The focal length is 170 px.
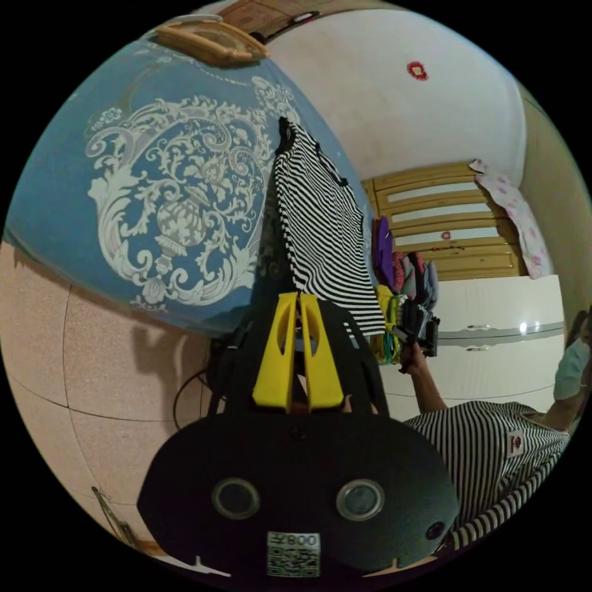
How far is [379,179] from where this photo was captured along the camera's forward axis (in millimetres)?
2201

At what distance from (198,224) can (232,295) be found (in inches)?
4.50

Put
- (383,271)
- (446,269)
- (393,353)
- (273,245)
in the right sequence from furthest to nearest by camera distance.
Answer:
1. (446,269)
2. (383,271)
3. (393,353)
4. (273,245)

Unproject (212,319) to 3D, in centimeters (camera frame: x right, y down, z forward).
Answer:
(-13.0, 2.7, 24.8)

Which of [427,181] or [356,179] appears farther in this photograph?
[427,181]

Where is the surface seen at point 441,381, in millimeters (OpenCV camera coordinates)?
(1339, 740, 1173)

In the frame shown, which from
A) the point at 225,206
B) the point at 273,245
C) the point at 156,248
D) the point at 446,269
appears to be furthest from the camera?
the point at 446,269

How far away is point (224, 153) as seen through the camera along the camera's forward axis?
0.754 ft

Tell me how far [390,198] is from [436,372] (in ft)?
7.53

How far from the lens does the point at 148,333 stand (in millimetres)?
528

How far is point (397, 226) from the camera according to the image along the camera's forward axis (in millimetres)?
1909

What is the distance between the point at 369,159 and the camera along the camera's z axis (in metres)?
1.97

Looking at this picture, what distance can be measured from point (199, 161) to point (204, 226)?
0.12 metres

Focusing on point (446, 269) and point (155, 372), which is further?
point (446, 269)

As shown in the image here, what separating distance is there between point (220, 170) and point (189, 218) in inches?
4.57

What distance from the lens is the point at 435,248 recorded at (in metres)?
1.54

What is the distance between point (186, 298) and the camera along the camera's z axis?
19.9 cm

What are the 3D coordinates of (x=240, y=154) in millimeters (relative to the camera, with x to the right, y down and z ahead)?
(-113, -289, 258)

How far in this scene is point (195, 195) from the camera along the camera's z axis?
0.20m

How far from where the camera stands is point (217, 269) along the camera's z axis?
0.750 feet

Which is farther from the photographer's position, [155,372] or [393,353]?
[393,353]

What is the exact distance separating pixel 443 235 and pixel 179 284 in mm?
2378

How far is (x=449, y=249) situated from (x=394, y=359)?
162.3cm
